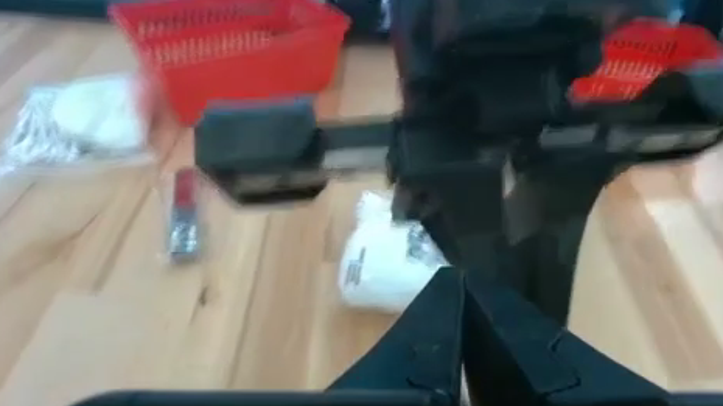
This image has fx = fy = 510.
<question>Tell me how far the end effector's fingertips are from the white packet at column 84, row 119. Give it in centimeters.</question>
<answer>33.6 centimetres</answer>
